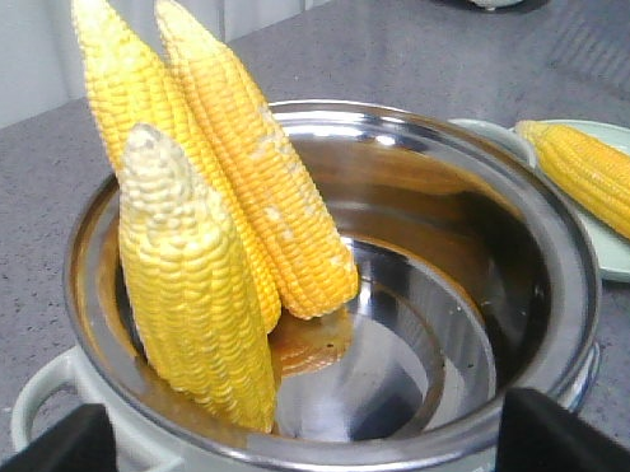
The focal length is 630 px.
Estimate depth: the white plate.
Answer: around 46.9 cm
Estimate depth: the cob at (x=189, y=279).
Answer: around 21.0 cm
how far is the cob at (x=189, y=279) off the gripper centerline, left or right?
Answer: left: 3.8 cm
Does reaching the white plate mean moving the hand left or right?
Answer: right
